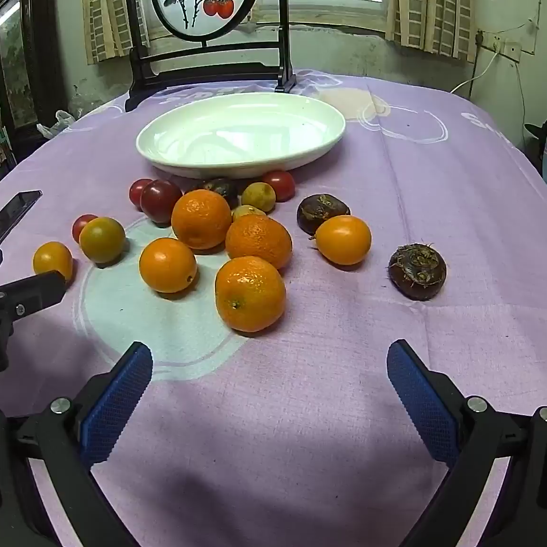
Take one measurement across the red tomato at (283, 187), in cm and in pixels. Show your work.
Actual span: about 2.9 cm
Edges: (271, 171), (291, 197)
Span in pixels = sqrt((291 - 271)^2 + (197 - 171)^2) = 33 px
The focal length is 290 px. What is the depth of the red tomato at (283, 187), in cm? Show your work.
Distance = focal length * actual span / span in pixels = 290 * 2.9 / 33 = 25.5 cm
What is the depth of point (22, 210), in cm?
28.1
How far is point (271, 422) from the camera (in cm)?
13.5
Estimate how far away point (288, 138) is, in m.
0.34
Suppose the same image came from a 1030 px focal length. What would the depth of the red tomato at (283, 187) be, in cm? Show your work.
Distance = focal length * actual span / span in pixels = 1030 * 2.9 / 33 = 90.5 cm
